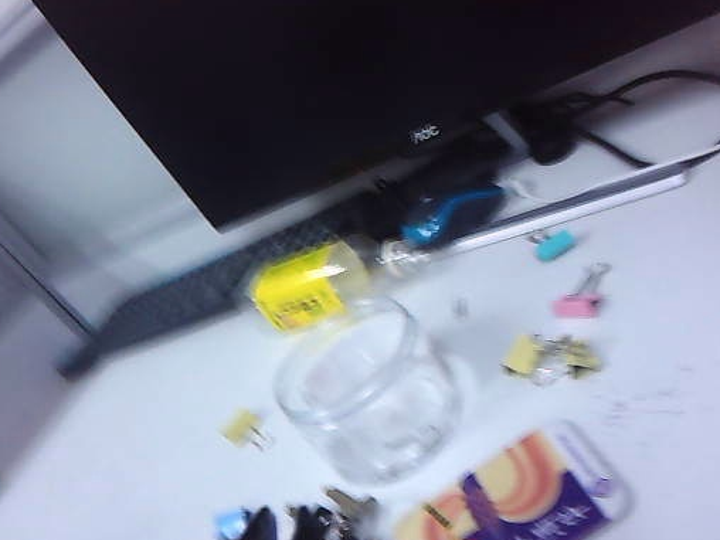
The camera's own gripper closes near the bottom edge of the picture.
(1) Before grasping the pink clip at (x=577, y=305), does the gripper need to go left? Reply YES or NO.
Solution: NO
(2) What is the projected distance from the fingertips to the teal clip at (x=552, y=244) along the approach direction? Answer in a sentence.
Solution: Depth-wise, along the approach, the teal clip at (x=552, y=244) lies in front of the fingers by 33.8 centimeters.
(3) teleop check: sideways distance from claw to the teal clip at (x=552, y=244)? Answer in a sentence.
Solution: With respect to the gripper tips, the lateral displacement of the teal clip at (x=552, y=244) is 14.6 centimeters to the right.
(4) How much further along its pointing direction must the tool tip go to reach the level of the pink clip at (x=577, y=305)? Answer in a sentence.
Solution: Counting only the direction the gripper points, the pink clip at (x=577, y=305) is ahead of the jaw tips by 26.6 centimeters.
